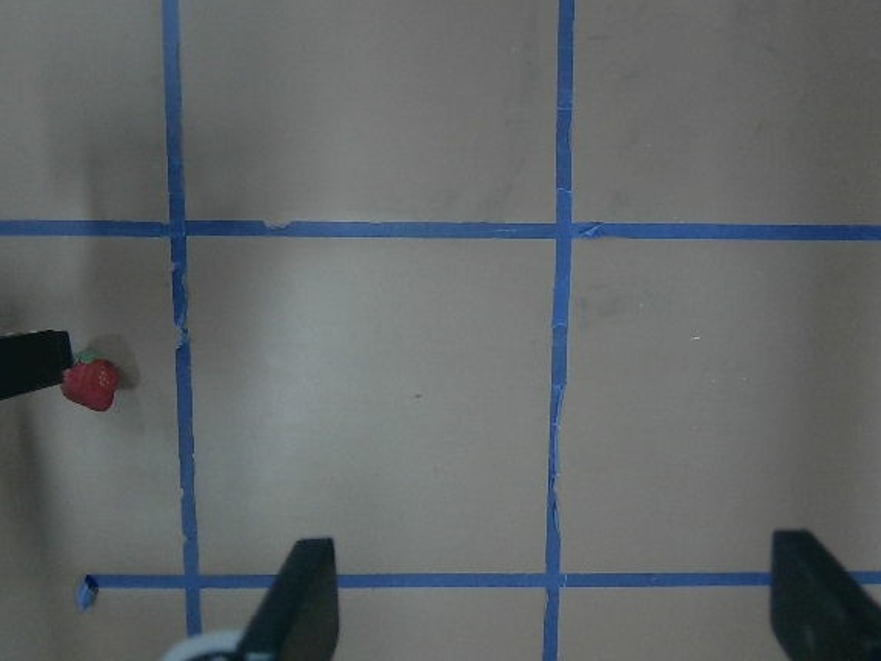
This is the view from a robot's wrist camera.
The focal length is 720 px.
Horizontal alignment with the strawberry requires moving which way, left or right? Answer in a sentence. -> Measured against the claw, the strawberry lies left.
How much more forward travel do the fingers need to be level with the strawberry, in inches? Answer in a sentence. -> The along-axis distance from the fingertips to the strawberry works out to 10.5 inches.
